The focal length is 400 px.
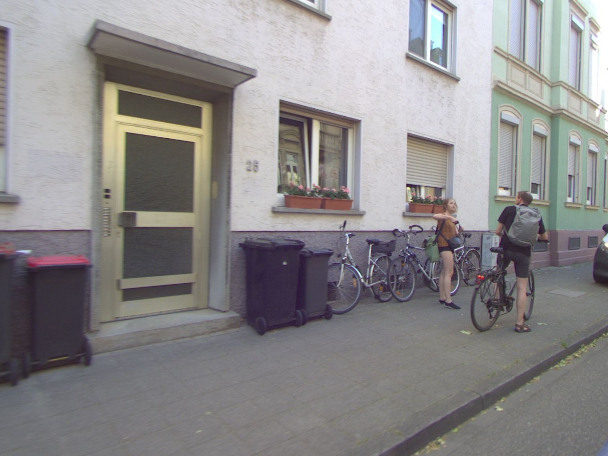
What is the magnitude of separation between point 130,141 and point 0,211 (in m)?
1.35

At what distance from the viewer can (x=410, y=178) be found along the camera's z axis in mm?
7376

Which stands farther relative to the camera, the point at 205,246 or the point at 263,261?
the point at 205,246

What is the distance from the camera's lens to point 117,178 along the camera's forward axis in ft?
14.2

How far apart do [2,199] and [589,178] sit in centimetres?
1516

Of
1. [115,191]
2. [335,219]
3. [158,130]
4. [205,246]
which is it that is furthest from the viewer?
[335,219]

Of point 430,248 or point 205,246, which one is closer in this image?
point 205,246

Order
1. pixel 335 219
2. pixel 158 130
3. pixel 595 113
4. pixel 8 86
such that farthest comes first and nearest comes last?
pixel 595 113 > pixel 335 219 > pixel 158 130 > pixel 8 86

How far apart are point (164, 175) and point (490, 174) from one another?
7354 millimetres

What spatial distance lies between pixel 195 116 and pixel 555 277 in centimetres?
857

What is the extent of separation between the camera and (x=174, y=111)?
474 centimetres

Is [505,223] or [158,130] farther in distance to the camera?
[505,223]

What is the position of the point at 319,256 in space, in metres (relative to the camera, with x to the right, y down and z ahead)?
(0.21, 0.35, 5.06)

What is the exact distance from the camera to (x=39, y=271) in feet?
11.0

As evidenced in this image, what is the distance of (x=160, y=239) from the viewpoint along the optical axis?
4.67 m

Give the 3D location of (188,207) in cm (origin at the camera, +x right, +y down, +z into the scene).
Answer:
(-140, -25, 489)

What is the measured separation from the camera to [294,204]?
545 centimetres

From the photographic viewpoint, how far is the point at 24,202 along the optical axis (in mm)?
3667

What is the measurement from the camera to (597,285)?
8183mm

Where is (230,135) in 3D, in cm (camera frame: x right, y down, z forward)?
(-88, -108, 482)

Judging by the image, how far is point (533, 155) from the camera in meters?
10.3

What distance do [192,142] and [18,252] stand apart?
7.10 feet

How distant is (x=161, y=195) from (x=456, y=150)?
6.02 metres
